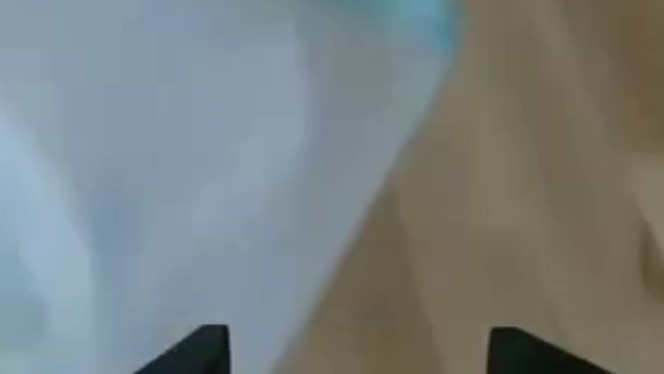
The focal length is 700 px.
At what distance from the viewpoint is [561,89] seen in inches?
11.32

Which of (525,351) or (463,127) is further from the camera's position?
(463,127)

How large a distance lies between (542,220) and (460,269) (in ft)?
0.121

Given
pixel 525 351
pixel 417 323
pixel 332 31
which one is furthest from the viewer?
pixel 332 31

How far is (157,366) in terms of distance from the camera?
85 millimetres

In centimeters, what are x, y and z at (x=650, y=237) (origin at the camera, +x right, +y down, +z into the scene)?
(11.8, 1.9, 26.3)

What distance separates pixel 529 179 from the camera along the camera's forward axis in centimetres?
27.4

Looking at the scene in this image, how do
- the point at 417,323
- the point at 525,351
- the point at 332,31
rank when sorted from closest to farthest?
1. the point at 525,351
2. the point at 417,323
3. the point at 332,31

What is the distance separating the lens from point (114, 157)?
28.9 cm

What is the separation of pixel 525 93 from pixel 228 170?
0.124 metres

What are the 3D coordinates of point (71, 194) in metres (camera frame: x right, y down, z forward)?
(-0.108, 0.003, 0.284)

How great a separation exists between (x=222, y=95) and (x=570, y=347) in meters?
0.170

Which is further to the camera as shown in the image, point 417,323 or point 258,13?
point 258,13

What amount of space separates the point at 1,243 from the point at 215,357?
224 millimetres

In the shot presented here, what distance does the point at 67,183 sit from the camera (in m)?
0.286

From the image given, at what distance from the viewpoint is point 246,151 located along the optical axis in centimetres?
28.7

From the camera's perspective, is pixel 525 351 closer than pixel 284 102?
Yes

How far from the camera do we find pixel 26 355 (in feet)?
0.853

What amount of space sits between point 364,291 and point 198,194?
3.06 inches

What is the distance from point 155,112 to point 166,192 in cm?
3.7

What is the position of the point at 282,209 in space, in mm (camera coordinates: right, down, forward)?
(-20, 9, 276)

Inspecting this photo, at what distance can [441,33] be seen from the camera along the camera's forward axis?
301mm

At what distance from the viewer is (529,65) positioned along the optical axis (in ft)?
0.960
